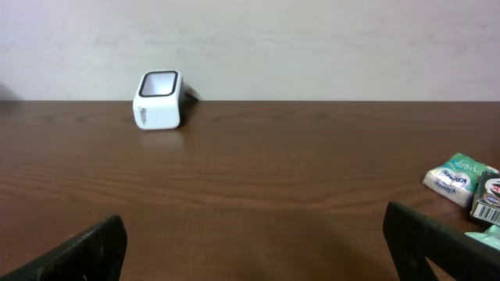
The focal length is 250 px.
Laterally, the green packet at column 451, row 179 lies away from the gripper tips by 255 mm to the right.
The forward offset of the green packet at column 451, row 179 from the gripper's fingertips along the tool axis is 195 mm.
